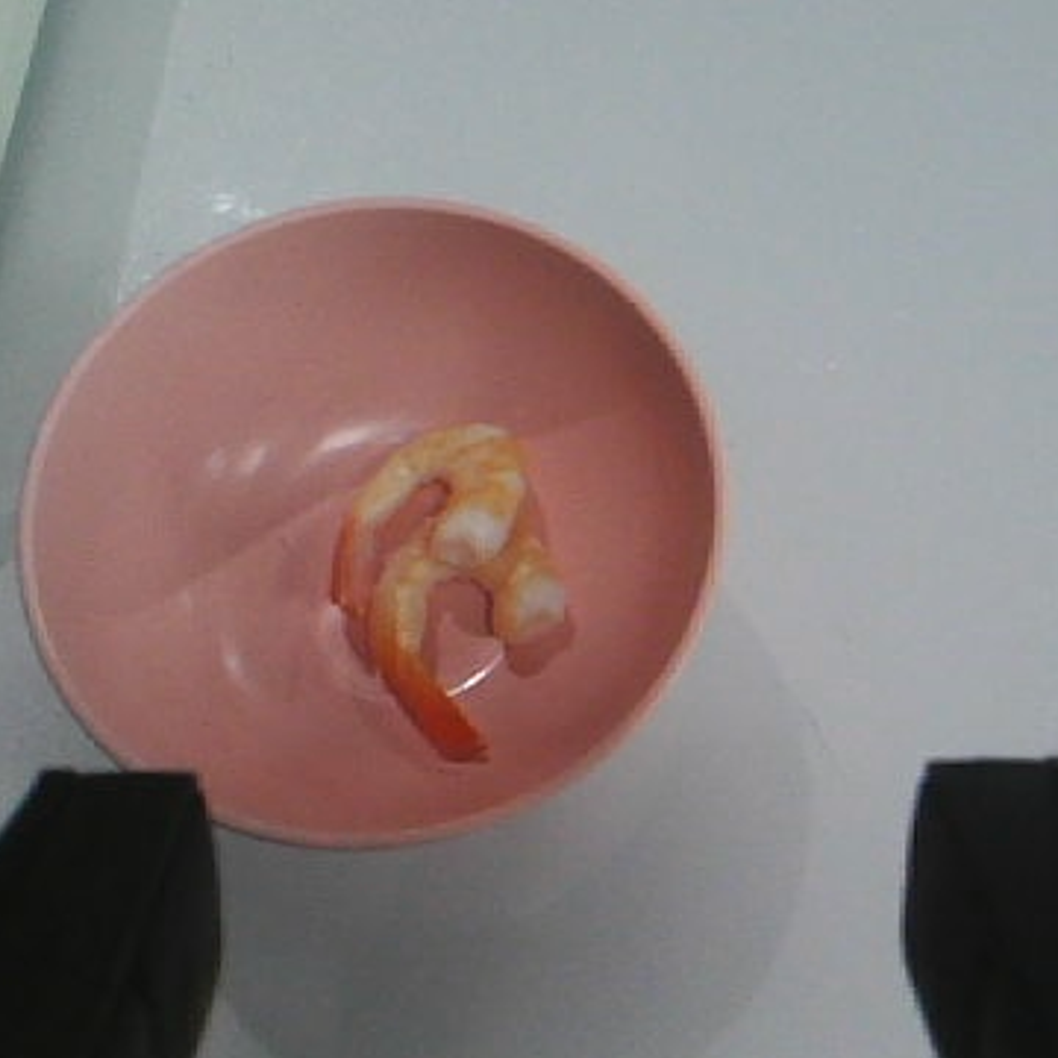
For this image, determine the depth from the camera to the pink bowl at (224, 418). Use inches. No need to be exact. Depth: 13 in.
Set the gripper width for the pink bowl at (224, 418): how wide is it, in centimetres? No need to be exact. That'd be about 13 cm.
